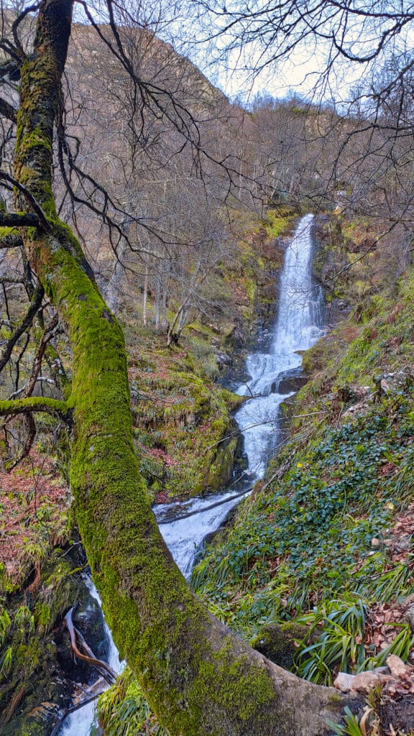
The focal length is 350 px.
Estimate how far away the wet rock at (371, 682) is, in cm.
114.4
